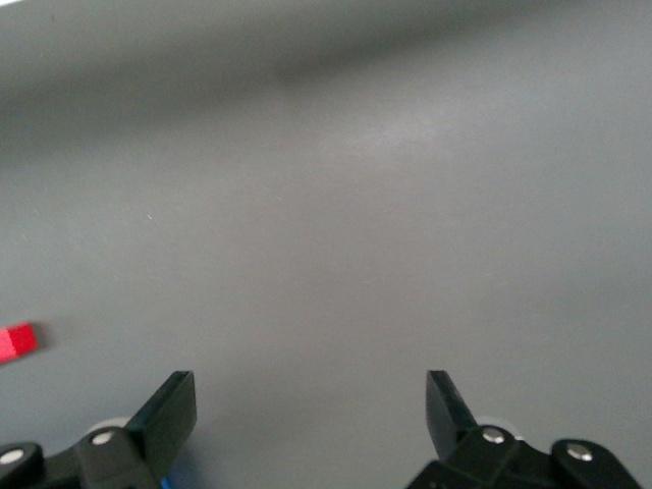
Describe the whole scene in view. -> A plain grey surface fills most of the view, with a small red block partly cut off at the left edge. Two black gripper fingers with silver screws reach in from the bottom corners. A bit of something blue shows beside the left finger.
camera to pixel column 422, row 61 distance pls -> 51.3 cm
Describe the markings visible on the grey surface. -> The grey surface is mostly plain, with a few tiny pale specks.
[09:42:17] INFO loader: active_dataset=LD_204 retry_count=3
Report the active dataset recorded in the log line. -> The active dataset is LD_204.
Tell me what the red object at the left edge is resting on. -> The red block is resting on the grey surface.
